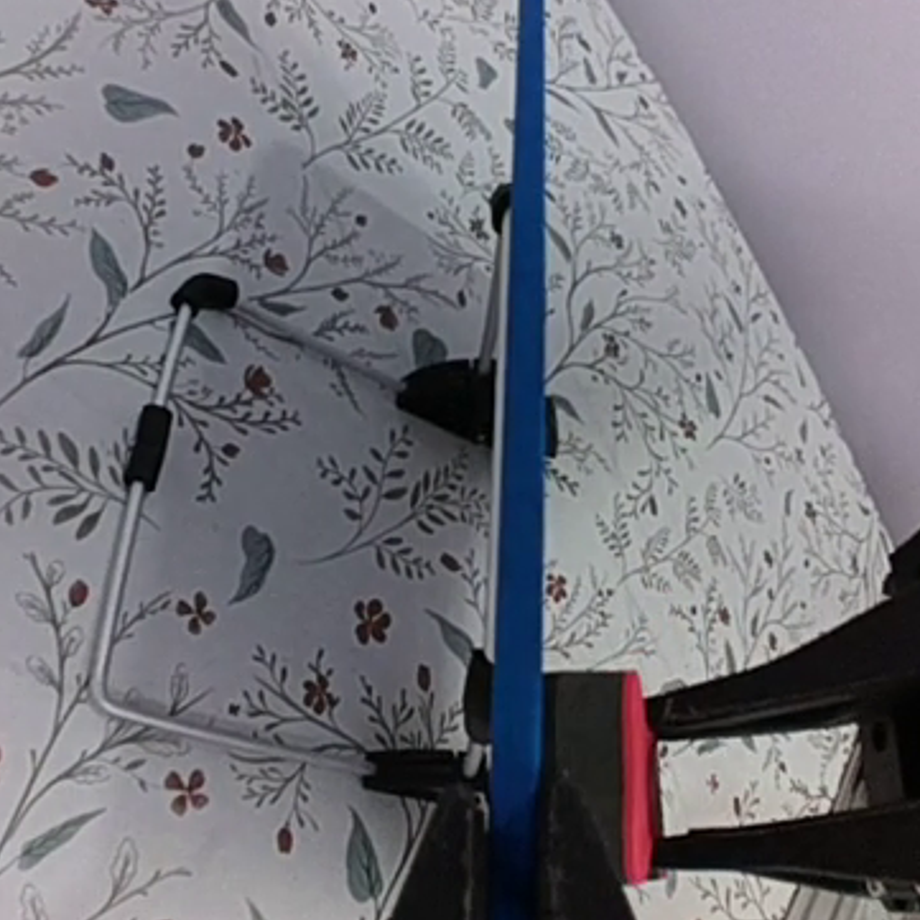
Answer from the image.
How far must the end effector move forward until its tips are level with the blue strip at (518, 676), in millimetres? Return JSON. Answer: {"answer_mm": 9}
